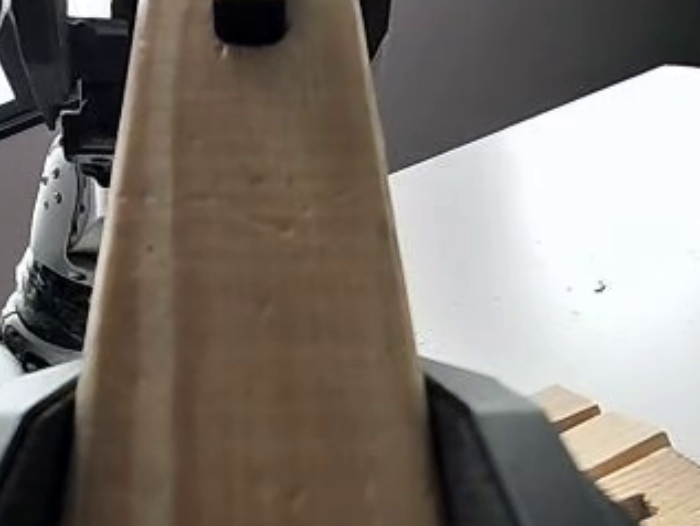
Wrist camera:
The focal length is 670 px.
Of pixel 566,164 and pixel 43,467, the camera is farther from pixel 566,164.
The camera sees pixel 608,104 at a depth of 86cm.
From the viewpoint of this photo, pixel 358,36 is 12cm away.
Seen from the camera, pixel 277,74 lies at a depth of 11cm.
